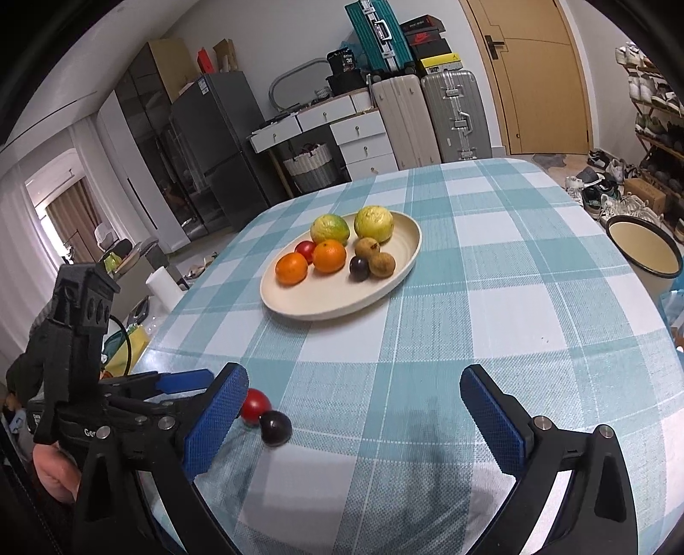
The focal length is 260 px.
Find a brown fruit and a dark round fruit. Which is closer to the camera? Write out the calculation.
Brown fruit: at (383, 264), depth: about 27.9 cm
Dark round fruit: at (276, 426), depth: about 17.6 cm
Depths: 17.6 < 27.9
Closer: dark round fruit
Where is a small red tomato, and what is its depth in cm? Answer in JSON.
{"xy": [257, 403], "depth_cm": 19.3}
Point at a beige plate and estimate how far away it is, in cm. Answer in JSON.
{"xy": [324, 295], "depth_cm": 30.8}
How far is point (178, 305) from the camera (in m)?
0.461
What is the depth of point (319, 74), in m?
1.663
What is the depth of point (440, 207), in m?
0.387
